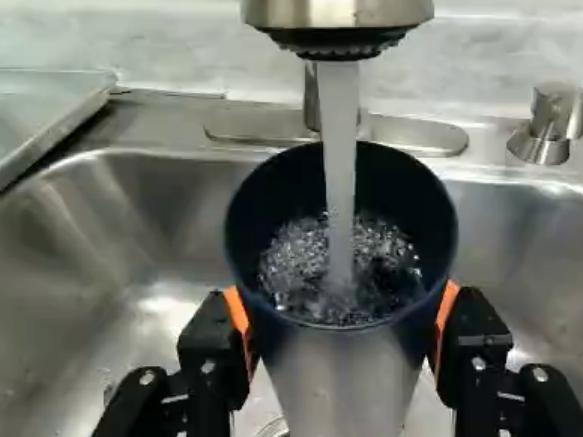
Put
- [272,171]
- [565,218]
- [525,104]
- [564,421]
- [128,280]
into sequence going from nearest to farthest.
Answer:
[564,421], [272,171], [565,218], [525,104], [128,280]

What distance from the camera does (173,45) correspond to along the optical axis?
1.379ft

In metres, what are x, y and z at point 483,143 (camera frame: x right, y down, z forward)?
(0.184, -0.072, 0.322)

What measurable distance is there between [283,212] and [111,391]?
37.4 centimetres

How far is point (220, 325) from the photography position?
13.3 centimetres

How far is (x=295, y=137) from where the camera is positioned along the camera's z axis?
34.8 cm

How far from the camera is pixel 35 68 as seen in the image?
19.07 inches

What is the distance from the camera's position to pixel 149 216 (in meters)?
0.416

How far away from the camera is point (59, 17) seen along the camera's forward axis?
0.435 meters

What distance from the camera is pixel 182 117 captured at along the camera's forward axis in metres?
0.406

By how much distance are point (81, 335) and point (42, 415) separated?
7.7 cm

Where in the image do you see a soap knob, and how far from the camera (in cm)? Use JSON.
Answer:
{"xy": [549, 122], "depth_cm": 27.5}

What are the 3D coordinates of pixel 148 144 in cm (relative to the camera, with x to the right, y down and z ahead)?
(-14.1, -7.4, 37.7)

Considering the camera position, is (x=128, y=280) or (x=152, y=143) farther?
(x=128, y=280)

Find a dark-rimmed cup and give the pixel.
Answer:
[344,397]

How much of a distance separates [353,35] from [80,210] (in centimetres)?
37.6

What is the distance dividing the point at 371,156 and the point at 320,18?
68 millimetres

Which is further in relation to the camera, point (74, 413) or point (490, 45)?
point (74, 413)

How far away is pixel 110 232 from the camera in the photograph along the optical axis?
16.32 inches
